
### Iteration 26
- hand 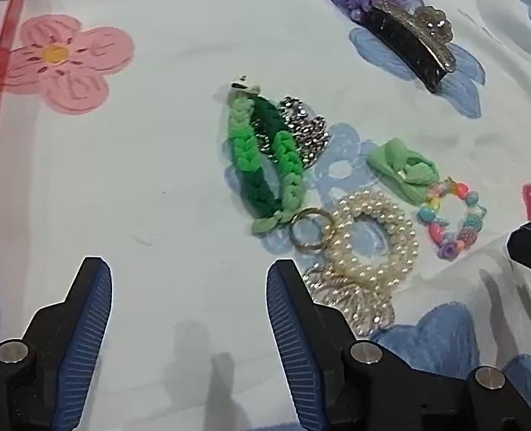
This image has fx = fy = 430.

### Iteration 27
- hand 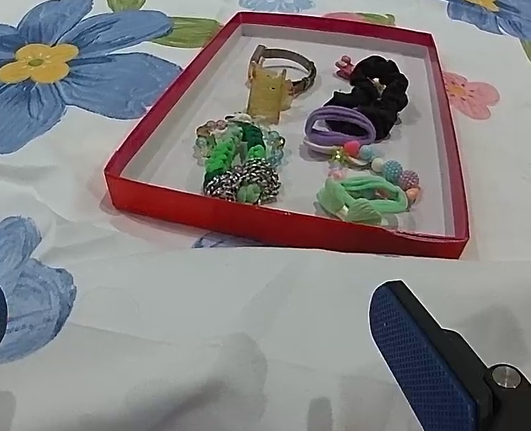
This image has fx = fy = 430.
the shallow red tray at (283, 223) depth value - 227 millimeters
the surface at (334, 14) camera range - 454 millimeters
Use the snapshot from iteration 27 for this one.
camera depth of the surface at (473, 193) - 276 millimeters
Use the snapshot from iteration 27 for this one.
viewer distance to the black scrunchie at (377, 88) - 344 millimeters
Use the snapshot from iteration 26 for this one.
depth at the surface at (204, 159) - 222 millimeters
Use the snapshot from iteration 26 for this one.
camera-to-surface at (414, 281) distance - 234 millimeters
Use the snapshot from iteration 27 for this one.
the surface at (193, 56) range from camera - 386 millimeters
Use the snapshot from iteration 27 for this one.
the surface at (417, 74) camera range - 388 millimeters
